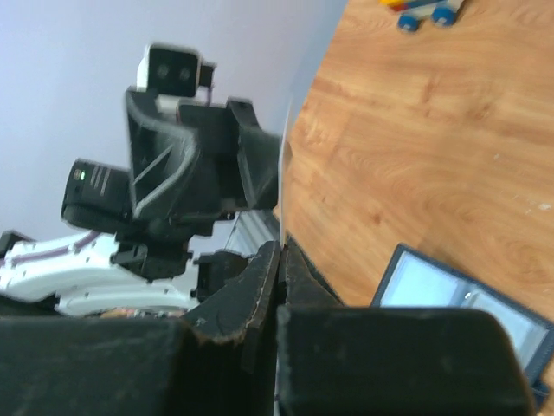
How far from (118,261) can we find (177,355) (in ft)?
1.292

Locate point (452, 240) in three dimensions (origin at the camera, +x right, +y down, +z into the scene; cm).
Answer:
(17.6, 3.3, 36.4)

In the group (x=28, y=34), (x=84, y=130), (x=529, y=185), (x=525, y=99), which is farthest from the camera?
(x=84, y=130)

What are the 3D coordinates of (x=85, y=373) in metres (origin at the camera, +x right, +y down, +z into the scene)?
(-0.016, 0.014, 0.032)

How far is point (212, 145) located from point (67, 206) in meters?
0.144

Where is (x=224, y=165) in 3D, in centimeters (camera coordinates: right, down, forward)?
(-3.9, -3.2, 28.1)

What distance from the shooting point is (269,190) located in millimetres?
245

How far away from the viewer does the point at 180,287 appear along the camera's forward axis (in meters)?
0.501

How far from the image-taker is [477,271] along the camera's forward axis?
33.1 centimetres

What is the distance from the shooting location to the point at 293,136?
738 millimetres

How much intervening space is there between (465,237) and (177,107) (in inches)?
11.25

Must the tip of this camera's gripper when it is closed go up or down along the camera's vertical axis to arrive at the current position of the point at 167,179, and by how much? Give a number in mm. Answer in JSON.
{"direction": "up", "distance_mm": 34}

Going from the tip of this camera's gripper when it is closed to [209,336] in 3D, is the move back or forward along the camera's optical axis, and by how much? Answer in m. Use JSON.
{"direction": "back", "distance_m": 0.107}

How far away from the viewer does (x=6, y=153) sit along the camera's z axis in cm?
66.2

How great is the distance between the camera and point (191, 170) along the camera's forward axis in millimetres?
210

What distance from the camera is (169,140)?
0.769 feet

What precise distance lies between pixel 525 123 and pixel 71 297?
54.9cm

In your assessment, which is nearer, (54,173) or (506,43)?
(506,43)

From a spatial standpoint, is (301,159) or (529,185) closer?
(529,185)

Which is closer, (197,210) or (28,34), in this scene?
(197,210)

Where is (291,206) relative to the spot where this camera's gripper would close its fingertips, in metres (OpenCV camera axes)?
(0.025, -0.020, 0.520)

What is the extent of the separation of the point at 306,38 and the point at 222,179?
0.563 meters

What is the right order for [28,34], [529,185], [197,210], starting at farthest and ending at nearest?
[28,34]
[529,185]
[197,210]

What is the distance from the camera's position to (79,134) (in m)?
0.682

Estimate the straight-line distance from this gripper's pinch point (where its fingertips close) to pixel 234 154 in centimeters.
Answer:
14.9

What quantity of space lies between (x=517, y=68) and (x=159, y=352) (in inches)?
16.80

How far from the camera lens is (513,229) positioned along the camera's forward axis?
31.2cm
